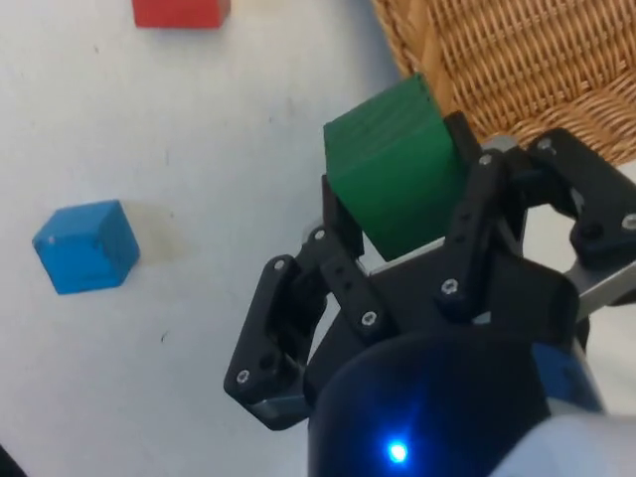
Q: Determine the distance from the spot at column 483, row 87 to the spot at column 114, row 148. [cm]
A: 26.4
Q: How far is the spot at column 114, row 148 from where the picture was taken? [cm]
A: 44.5
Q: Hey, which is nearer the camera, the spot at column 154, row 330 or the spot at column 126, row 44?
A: spot at column 126, row 44
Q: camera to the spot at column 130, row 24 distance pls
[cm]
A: 39.9
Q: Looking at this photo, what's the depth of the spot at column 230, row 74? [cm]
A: 41.4
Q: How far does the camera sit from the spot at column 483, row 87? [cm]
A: 39.9
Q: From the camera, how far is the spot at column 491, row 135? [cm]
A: 41.5
